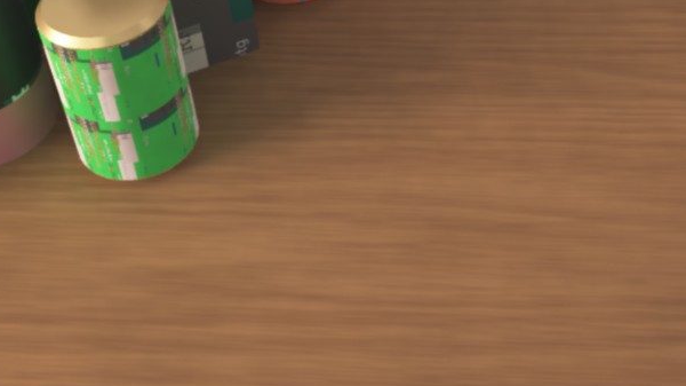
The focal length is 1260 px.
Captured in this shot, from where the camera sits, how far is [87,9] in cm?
68.1

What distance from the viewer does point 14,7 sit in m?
0.717

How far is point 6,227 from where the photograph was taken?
0.727 m

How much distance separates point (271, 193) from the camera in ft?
2.388

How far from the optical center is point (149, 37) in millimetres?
675

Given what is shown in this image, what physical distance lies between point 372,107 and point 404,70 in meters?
0.038

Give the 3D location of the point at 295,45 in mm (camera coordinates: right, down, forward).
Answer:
(-31, -96, 817)

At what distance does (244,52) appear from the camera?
0.813m

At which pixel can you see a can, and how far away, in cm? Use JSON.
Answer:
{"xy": [119, 70], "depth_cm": 67.8}

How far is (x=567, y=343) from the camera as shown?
639 millimetres

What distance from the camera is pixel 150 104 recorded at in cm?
70.3

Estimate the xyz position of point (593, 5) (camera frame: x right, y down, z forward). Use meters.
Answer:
(0.164, -0.123, 0.819)

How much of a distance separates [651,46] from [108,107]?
0.339 m
